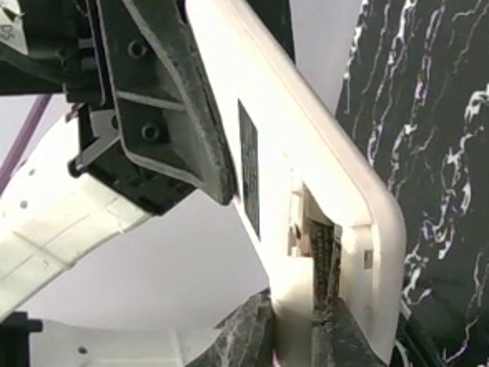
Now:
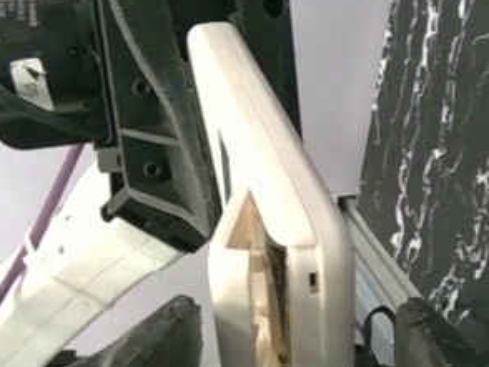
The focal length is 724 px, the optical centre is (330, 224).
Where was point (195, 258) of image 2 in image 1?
[164, 220]
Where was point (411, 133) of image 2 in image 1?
[383, 106]
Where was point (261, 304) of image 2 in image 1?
moved
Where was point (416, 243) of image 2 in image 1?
hidden
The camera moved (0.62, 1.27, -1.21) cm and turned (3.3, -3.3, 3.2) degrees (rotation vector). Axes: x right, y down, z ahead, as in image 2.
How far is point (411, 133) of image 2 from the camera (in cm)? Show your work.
Same point in image 1: (383, 106)
Lens distortion: small
Corrected for the turn = (383, 106) rotated by (-3.3, 3.3, -3.2) degrees = (419, 144)
Disparity in y = 144 - 133 = 11 px
Pixels from centre = 144 - 224 = -80 px
Depth = (focal length * move down - pixels from centre * move ahead) / disparity = (724 * 1.27 - (-80) * (-1.21)) / 11 = (919.48 - 96.8) / 11 = 822.68 / 11 = 74.8 cm
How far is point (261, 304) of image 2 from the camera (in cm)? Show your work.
Same point in image 1: it moved, so can't triangulate
Depth: about 14.9 cm
